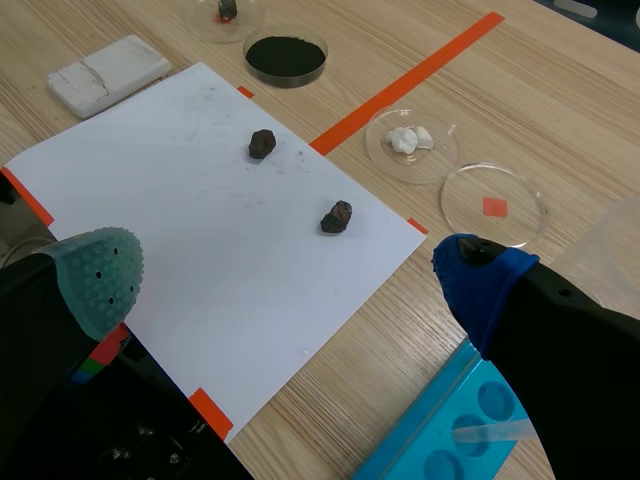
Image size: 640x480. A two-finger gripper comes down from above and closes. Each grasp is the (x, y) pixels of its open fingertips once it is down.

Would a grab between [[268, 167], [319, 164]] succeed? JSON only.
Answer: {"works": false, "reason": "misses"}

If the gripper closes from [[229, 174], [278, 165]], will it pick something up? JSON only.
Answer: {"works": false, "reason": "misses"}

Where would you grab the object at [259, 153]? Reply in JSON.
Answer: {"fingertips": [[237, 150], [288, 146]]}

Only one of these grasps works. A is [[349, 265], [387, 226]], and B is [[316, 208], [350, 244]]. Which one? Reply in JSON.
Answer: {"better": "B", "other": "misses"}

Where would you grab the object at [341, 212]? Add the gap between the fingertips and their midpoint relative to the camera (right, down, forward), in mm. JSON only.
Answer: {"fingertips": [[321, 207], [354, 238]], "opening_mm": 39, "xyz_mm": [9, -12, 320]}

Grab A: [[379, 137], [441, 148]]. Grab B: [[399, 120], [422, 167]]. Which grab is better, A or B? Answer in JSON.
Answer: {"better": "B", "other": "slips"}

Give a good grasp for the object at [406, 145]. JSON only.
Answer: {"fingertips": [[397, 125], [423, 161]]}

